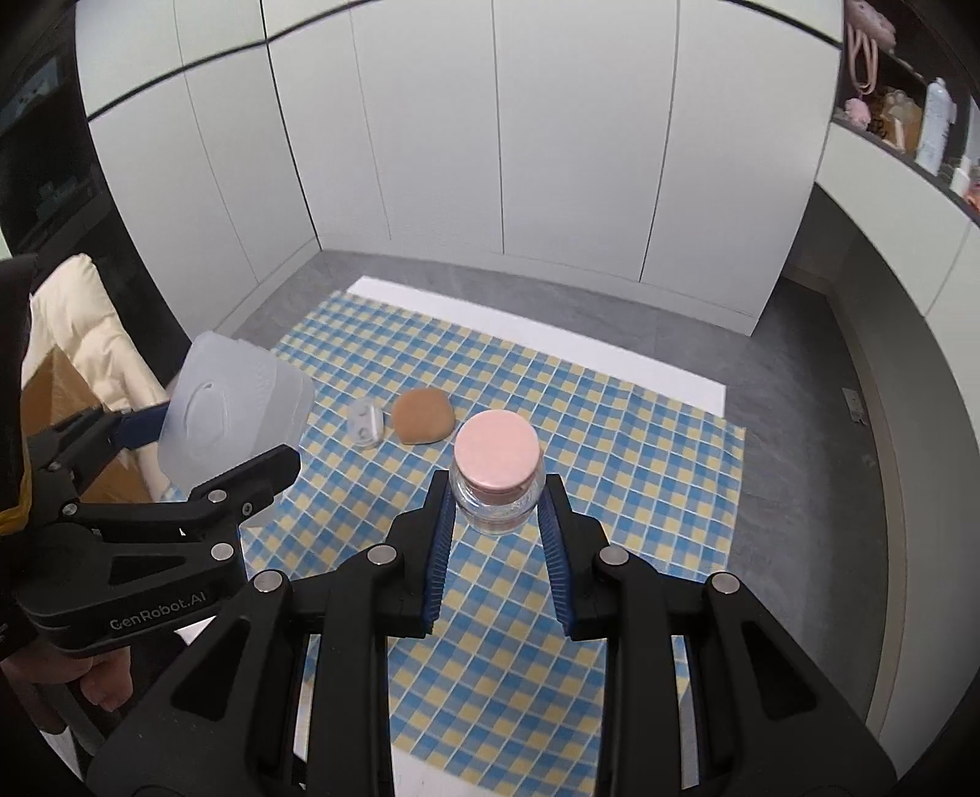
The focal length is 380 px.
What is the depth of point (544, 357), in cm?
43.4
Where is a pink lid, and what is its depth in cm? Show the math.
Position in the image: (495, 449)
Edge pixels: (459, 469), (535, 431)
Apparent size = √((535 - 459)² + (469 - 431)²) = 85 px
Actual size ≈ 2.1 cm
Depth = focal length · actual size / apparent size = 380 · 2.1 / 85 = 9.4 cm
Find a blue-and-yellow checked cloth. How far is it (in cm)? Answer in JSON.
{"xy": [498, 701], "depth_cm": 21.4}
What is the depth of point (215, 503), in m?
0.094
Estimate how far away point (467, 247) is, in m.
1.293
